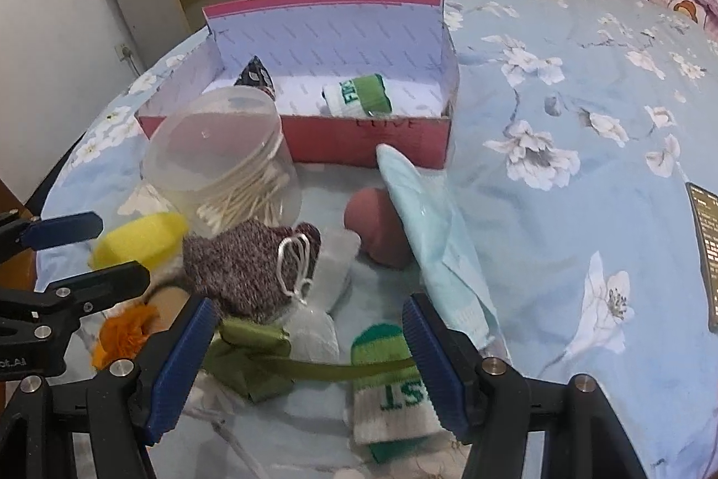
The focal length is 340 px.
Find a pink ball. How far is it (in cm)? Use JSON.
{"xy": [374, 226], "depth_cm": 19.4}
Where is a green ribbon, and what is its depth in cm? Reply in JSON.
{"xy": [255, 364], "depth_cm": 15.6}
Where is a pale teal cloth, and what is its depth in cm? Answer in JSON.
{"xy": [432, 226], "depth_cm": 15.6}
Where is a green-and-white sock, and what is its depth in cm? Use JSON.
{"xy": [387, 386], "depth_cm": 13.2}
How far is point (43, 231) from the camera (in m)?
0.165
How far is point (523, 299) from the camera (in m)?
0.167
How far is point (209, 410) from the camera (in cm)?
16.5
